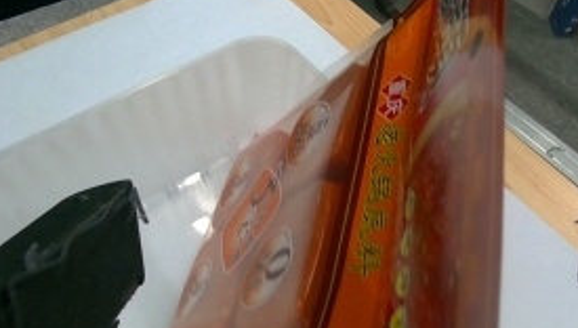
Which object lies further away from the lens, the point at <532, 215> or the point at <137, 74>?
The point at <137, 74>, I'd say.
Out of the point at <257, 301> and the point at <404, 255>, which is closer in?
The nearer one is the point at <404, 255>.
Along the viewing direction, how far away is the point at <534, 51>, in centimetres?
Maybe 131.2 cm.
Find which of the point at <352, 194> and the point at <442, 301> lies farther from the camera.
The point at <352, 194>, it's more distant.
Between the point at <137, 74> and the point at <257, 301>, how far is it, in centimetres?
Just about 26.6 cm.
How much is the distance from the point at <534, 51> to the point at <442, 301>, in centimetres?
That's roughly 144.8 cm.
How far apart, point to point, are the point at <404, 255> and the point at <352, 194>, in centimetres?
Best guess: 4.0 cm.
